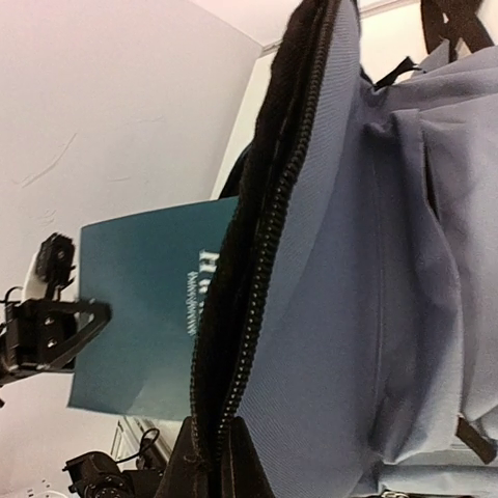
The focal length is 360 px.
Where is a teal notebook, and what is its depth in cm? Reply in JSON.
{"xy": [147, 264], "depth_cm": 29.7}
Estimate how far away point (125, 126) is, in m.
0.544
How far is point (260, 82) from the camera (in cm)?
59.4
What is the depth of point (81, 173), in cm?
52.3
